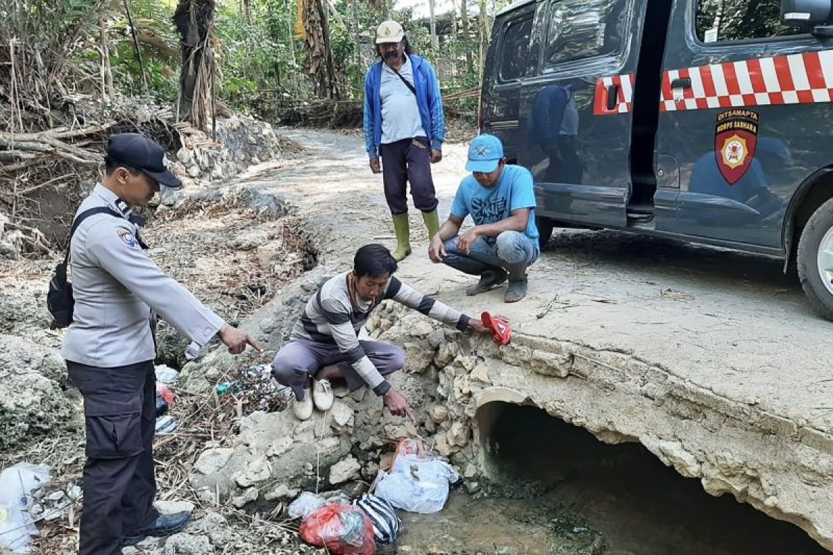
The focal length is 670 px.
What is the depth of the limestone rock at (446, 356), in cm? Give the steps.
Edges: (444, 342), (444, 366)
Physical size ≈ 15.0 cm
Size in pixels = 366 - 342 = 24 px
Depth = focal length * physical size / size in pixels = 670 * 15.0 / 24 = 418.8 cm
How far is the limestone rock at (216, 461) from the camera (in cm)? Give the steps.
Edges: (193, 467), (234, 450)
Physical size ≈ 24.3 cm
Size in pixels = sqrt((234 - 193)^2 + (467 - 450)^2) = 44 px
Depth = focal length * physical size / size in pixels = 670 * 24.3 / 44 = 370.0 cm
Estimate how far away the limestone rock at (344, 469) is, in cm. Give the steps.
Edges: (328, 482), (359, 463)
Physical size ≈ 20.9 cm
Size in pixels = sqrt((359 - 328)^2 + (482 - 463)^2) = 36 px
Depth = focal length * physical size / size in pixels = 670 * 20.9 / 36 = 389.0 cm
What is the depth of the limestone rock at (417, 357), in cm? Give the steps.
Edges: (421, 342), (421, 373)
Physical size ≈ 19.4 cm
Size in pixels = 373 - 342 = 31 px
Depth = focal length * physical size / size in pixels = 670 * 19.4 / 31 = 419.3 cm
